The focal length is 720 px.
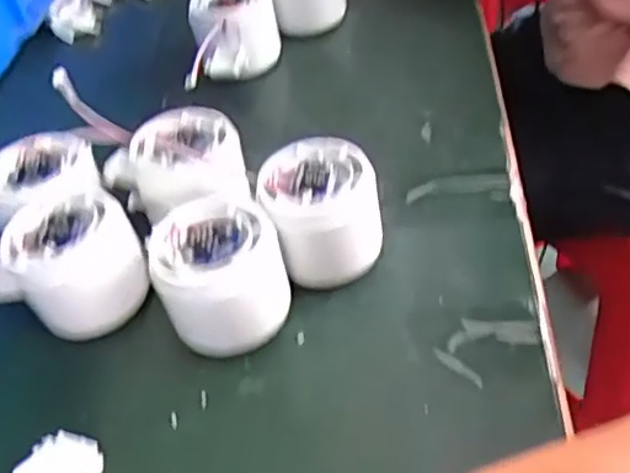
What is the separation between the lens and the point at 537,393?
0.300 m

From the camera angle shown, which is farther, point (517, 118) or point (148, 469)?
point (517, 118)

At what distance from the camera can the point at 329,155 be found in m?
0.359

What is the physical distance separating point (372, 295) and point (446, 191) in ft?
0.271

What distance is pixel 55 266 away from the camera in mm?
336

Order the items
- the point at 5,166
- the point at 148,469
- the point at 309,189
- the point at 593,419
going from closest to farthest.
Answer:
the point at 148,469, the point at 309,189, the point at 5,166, the point at 593,419

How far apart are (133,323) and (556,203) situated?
505 millimetres

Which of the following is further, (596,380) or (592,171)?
(596,380)

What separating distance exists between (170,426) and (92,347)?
0.063m

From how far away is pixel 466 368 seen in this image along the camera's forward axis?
31.4 centimetres

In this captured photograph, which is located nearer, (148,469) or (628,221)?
(148,469)

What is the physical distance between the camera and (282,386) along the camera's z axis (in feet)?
1.062

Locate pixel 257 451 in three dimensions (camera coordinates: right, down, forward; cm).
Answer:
(-2.4, 9.0, 30.4)

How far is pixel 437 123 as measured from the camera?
44.2cm

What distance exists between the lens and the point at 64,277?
0.338 m

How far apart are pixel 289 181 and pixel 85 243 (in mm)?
100

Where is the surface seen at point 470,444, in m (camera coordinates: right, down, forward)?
(0.064, 0.085, 0.292)

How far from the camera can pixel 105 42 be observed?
2.051 feet

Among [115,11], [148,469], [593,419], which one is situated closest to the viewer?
[148,469]

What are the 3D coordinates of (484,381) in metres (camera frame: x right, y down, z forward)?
(0.074, 0.063, 0.310)

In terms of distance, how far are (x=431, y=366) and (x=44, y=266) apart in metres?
0.181

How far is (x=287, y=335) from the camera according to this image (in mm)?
347

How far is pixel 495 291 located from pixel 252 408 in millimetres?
126
